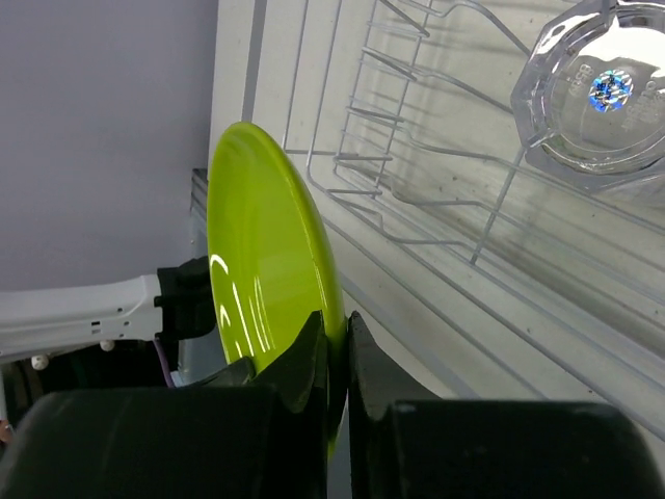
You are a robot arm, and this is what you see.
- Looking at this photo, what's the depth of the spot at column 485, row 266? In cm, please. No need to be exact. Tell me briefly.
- The spot at column 485, row 266 lies at roughly 30 cm from the camera.
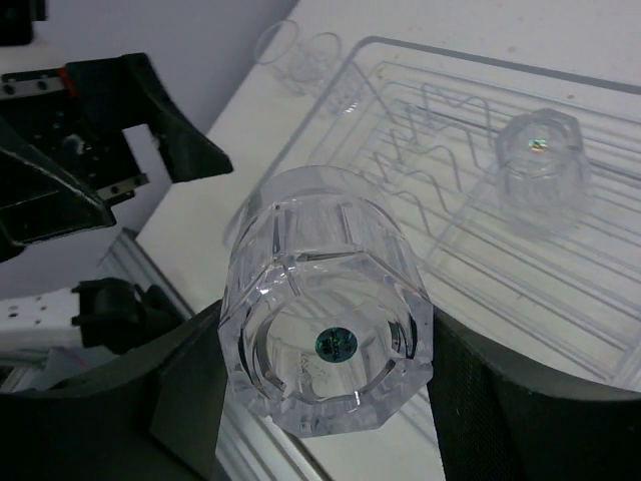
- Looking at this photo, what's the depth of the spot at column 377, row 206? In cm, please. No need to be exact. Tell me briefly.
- The spot at column 377, row 206 lies at roughly 15 cm from the camera.
